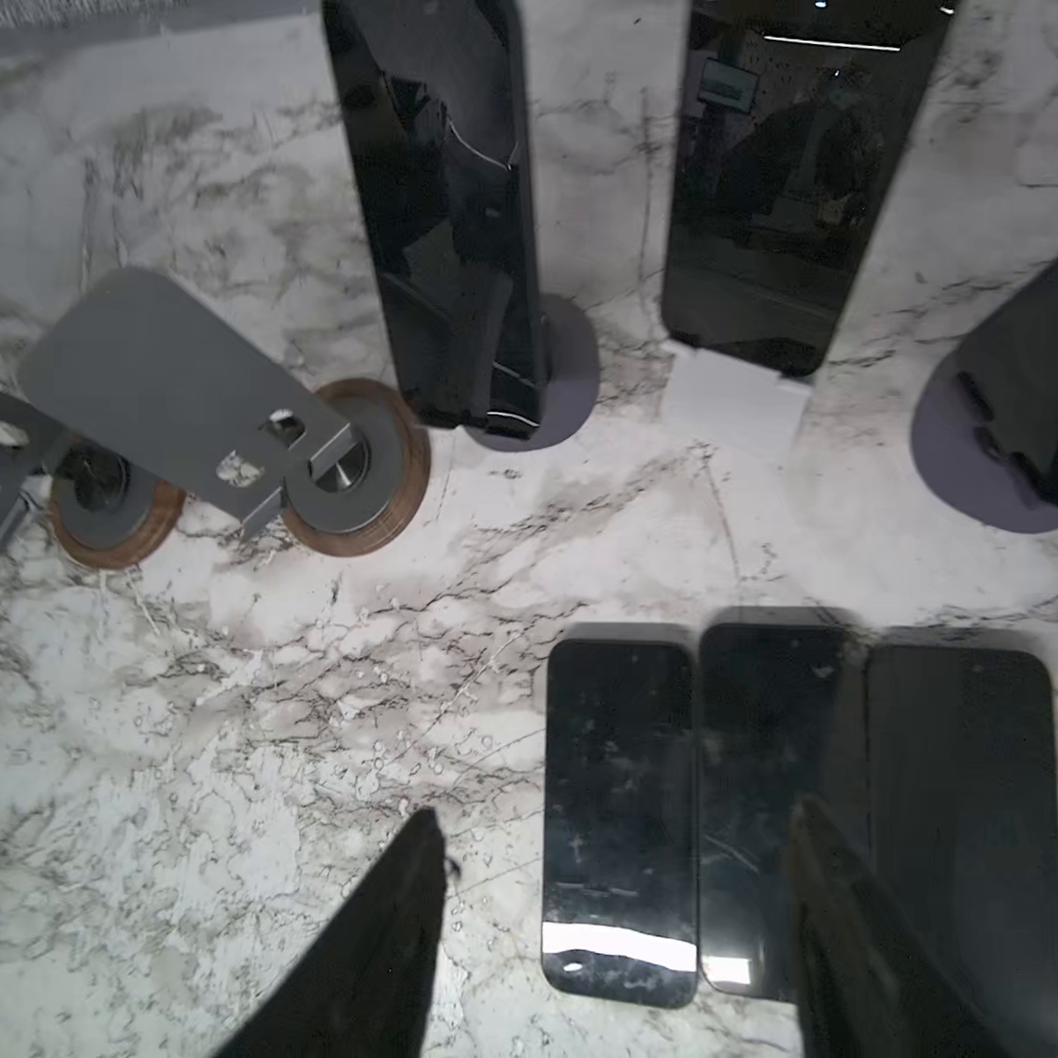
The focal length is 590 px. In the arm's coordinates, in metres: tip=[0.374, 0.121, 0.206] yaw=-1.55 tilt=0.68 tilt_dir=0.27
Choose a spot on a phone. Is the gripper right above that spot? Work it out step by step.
Phone: pixel (621, 689)
Where the gripper would land: (665, 701)
Gap right in the picture ≈ -0.020 m
Gap up in the picture ≈ 0.005 m
Picture right, in the arm's axes = (cos(yaw), sin(yaw)) = (cos(-1.55), sin(-1.55)) = (0.021, -1.000)
Picture up, in the arm's axes = (-sin(yaw), cos(yaw)) = (1.000, 0.021)
Move = gap right * picture right + gap up * picture up = -0.020 * (0.021, -1.000) + 0.005 * (1.000, 0.021) = (0.005, 0.020) m
New position = tip + move = (0.374, 0.121) + (0.005, 0.020) = (0.379, 0.141) m
Length of the move = sqrt(0.005^2 + 0.020^2) = 0.021 m
Lined up (within 0.02 m)? 0.021 >= 0.02, so no
